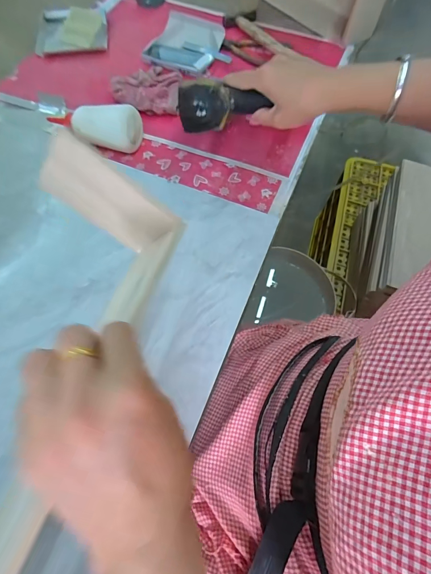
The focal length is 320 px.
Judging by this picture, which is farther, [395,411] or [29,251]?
[29,251]

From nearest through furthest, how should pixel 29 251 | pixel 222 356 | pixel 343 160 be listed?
pixel 222 356 < pixel 29 251 < pixel 343 160

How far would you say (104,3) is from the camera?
0.713 metres

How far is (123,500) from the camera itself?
15.7 centimetres

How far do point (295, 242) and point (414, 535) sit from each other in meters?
1.214

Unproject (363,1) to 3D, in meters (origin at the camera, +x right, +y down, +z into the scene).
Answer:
(0.293, -0.566, 0.629)

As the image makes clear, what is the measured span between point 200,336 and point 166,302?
0.057 meters

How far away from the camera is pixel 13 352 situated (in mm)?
348

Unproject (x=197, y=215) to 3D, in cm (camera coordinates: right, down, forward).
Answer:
(-2.5, -9.9, 43.8)

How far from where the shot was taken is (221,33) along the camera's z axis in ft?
2.056

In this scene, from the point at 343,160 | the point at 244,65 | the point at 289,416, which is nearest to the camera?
the point at 289,416

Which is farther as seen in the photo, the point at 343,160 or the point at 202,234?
the point at 343,160

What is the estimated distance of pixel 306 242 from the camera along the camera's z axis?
4.219 feet

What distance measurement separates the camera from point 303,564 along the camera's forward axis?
25.8 centimetres

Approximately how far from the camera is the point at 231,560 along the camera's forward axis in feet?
1.015

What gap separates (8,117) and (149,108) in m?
0.231

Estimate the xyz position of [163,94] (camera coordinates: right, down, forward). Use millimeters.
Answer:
(-88, -328, 539)

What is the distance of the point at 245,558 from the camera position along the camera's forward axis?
0.298m

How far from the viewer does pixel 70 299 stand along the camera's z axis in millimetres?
378

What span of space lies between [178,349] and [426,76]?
0.383m

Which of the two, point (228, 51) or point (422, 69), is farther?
point (228, 51)

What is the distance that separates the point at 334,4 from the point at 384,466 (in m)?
0.925

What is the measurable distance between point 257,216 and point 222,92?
16.1 centimetres
